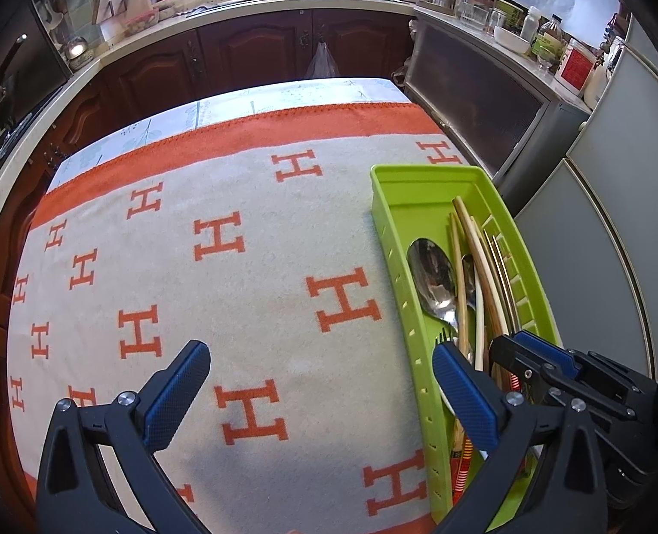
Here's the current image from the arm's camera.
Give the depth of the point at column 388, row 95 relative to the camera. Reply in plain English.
The point at column 388, row 95 lies at roughly 35.1cm from the camera.
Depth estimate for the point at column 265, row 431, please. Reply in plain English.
The z-distance from the camera to the point at column 265, row 431 is 15.4cm.
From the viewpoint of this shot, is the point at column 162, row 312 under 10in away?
yes
